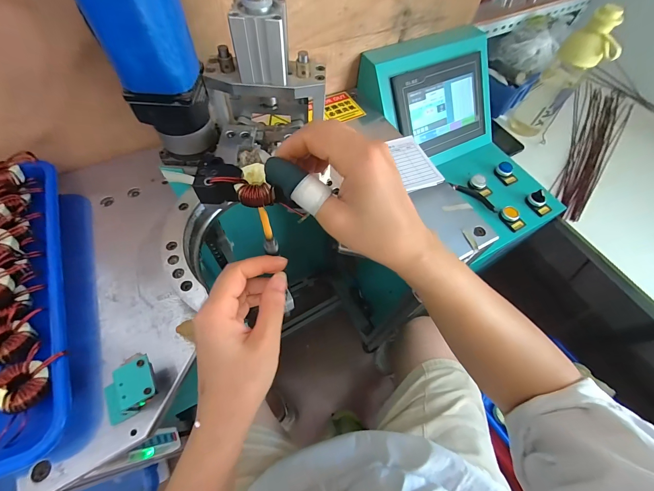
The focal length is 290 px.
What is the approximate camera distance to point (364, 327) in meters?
1.088

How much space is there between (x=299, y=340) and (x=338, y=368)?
19.0 cm

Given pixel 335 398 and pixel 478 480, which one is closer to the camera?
pixel 478 480

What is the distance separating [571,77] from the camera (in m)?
0.559

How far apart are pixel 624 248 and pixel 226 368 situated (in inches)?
49.48

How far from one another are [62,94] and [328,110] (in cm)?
34.8

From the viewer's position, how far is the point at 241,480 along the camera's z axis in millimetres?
408

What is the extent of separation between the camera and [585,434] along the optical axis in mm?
200

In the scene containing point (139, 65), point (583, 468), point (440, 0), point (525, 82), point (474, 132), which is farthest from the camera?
point (525, 82)

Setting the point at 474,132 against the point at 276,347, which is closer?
the point at 276,347

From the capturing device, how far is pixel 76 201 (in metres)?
0.394

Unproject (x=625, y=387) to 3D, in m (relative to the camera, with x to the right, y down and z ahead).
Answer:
(0.979, 0.467, 0.949)

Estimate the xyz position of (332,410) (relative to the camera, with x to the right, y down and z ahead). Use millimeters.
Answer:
(20, 661, 1159)

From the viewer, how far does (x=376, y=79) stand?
1.550 feet

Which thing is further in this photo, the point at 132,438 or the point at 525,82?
the point at 525,82

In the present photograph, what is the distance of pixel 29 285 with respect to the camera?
299 mm

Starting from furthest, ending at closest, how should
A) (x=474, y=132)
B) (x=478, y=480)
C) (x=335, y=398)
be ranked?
1. (x=335, y=398)
2. (x=474, y=132)
3. (x=478, y=480)

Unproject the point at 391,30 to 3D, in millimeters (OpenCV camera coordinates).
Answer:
(108, -358, 482)

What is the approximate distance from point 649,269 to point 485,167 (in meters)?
0.782

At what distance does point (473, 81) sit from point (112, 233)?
64.9 cm

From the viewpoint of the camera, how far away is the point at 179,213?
12.99 inches

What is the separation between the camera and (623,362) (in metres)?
0.941

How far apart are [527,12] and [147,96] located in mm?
826
